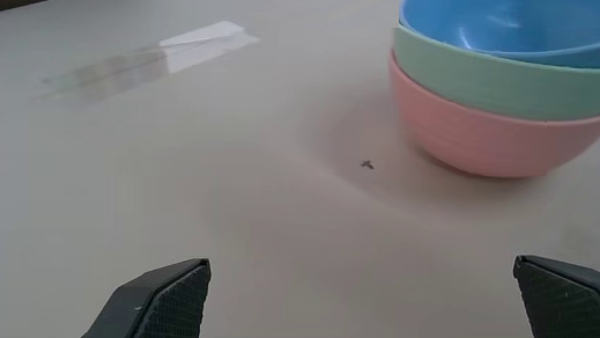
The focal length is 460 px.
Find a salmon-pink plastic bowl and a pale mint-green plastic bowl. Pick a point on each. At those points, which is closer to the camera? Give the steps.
Salmon-pink plastic bowl: at (493, 138), depth: about 22.3 cm
Pale mint-green plastic bowl: at (510, 80), depth: about 20.0 cm
Compare the depths: 20.0 < 22.3
Answer: pale mint-green plastic bowl
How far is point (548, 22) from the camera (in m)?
0.271
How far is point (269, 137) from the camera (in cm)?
28.9
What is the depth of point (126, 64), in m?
0.363
